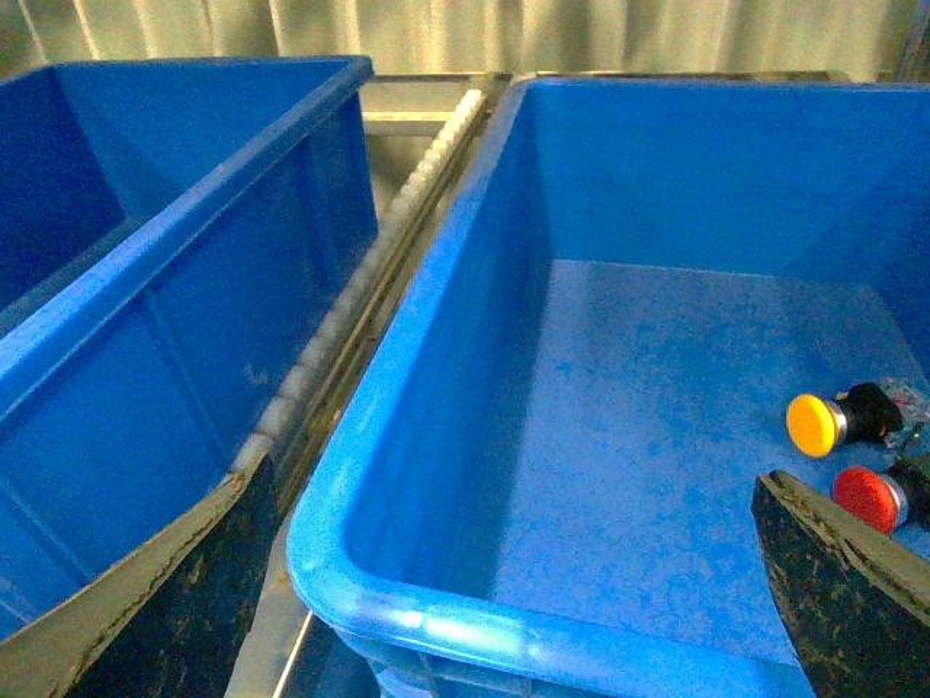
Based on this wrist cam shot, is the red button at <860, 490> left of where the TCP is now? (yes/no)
no

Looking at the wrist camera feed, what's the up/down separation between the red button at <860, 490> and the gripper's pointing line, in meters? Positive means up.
-0.156

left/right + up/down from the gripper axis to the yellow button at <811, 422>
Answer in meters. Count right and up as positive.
0.211, -0.148

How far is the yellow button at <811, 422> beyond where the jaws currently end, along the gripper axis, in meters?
0.217

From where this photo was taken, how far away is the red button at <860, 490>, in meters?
0.320

